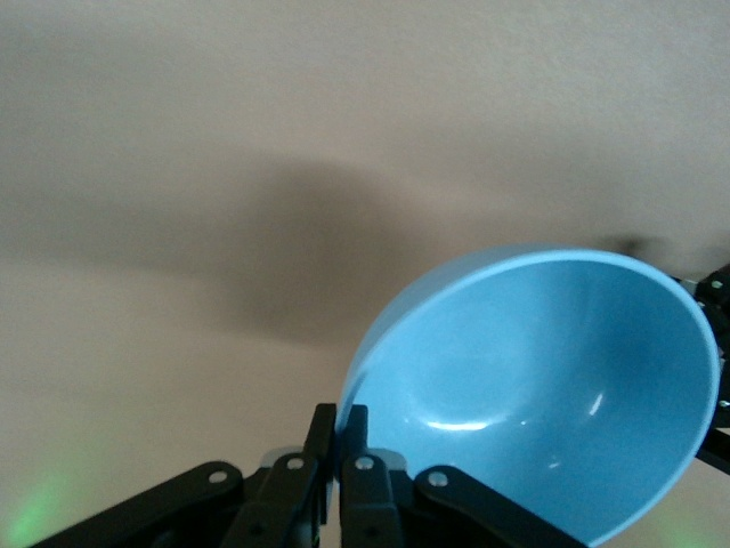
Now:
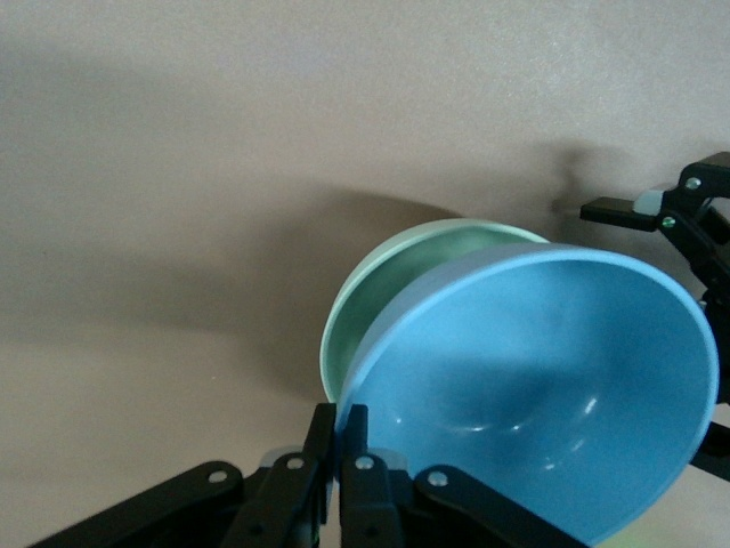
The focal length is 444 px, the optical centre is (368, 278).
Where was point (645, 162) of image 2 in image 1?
[703, 240]
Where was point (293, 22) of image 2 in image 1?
[454, 162]
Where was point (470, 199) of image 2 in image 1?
hidden
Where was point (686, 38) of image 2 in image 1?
out of view
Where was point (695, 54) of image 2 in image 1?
out of view
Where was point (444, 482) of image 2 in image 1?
on the gripper
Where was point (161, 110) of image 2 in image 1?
[359, 219]
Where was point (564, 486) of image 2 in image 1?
moved
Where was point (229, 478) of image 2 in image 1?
on the gripper
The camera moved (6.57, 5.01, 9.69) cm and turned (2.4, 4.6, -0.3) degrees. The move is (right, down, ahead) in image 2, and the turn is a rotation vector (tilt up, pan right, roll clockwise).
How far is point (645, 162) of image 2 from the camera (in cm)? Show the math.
Same point in image 1: (703, 240)
Lens distortion: small
Without the rotation = (703, 240) rotated by (-2.4, -4.6, 0.3) degrees = (650, 262)
Shift in y = 262 - 162 = 100 px
Pixels from centre = 262 - 278 = -16 px
Depth = (focal length · move down - pixels from centre · move ahead) / shift = (444 · 5.01 - (-16) · 9.69) / 100 = (2224.44 - (-155.04)) / 100 = 2379.48 / 100 = 23.8 cm
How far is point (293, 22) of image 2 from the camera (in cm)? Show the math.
Same point in image 1: (454, 162)
Lens distortion: small
Without the rotation = (454, 162) rotated by (-2.4, -4.6, 0.3) degrees = (417, 183)
Shift in y = 183 - 22 = 161 px
Pixels from centre = 183 - 278 = -95 px
Depth = (focal length · move down - pixels from centre · move ahead) / shift = (444 · 5.01 - (-95) · 9.69) / 161 = (2224.44 - (-920.55)) / 161 = 3144.99 / 161 = 19.5 cm
